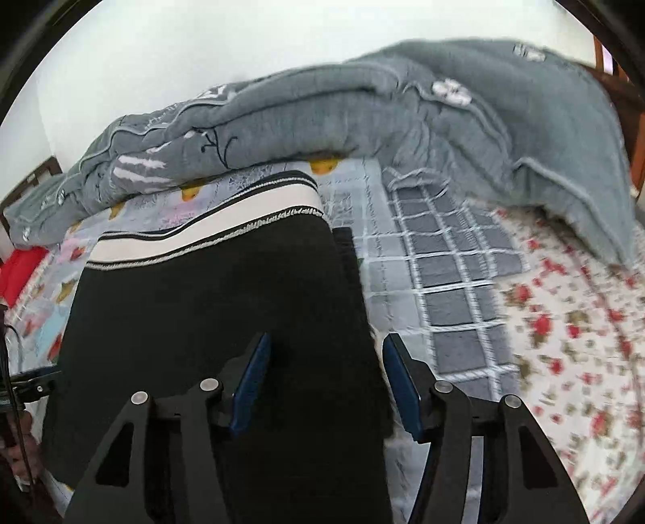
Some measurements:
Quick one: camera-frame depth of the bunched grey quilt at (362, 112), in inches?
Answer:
11.0 in.
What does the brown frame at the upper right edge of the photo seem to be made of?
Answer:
It seems to be made of wood.
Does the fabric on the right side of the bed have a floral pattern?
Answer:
Yes, the fabric on the right side has a floral pattern.
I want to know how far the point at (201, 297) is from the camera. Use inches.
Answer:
5.3 in.
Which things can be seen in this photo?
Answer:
The photo shows a bunched grey quilt, a folded black cloth, patterned bedding, a red item, part of a wooden frame and two gripper jaws.
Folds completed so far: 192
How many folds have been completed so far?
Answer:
192 folds
